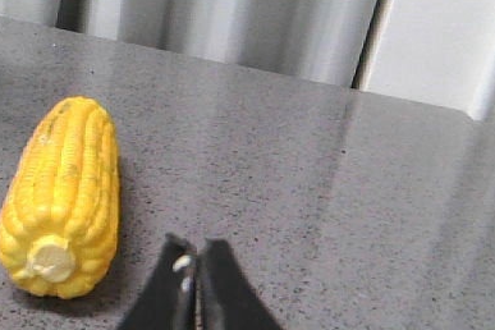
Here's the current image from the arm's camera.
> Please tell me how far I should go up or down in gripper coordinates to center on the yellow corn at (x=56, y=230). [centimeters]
down 5.7 centimeters
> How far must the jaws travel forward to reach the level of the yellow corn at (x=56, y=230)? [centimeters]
11.3 centimeters
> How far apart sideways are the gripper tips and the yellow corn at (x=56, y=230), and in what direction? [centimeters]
left 5.5 centimeters
